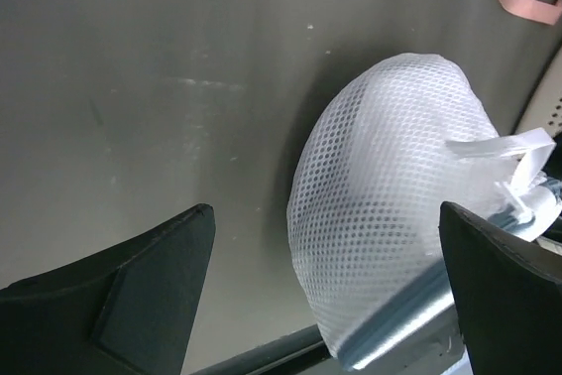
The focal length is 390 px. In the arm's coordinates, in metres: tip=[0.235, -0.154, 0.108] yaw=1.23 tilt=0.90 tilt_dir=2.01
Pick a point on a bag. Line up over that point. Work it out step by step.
Bag: pixel (396, 202)
Spot straight below the gripper: (213, 160)
Gap right in the image ≈ 0.052 m
Gap up in the image ≈ -0.012 m
Image right, in the arm's axes = (cos(yaw), sin(yaw)) = (cos(1.23), sin(1.23)) = (0.334, 0.942)
Image up, in the arm's axes = (-sin(yaw), cos(yaw)) = (-0.942, 0.334)
Move = gap right × image right + gap up × image up = 0.052 × (0.334, 0.942) + (-0.012) × (-0.942, 0.334) = (0.029, 0.045) m
Goal = tip + move = (0.235, -0.154) + (0.029, 0.045) = (0.264, -0.109) m
Length of the move = √(0.029² + 0.045²) = 0.054 m
Lined up before moving (within 0.02 m)? 0.054 ≥ 0.02, so no
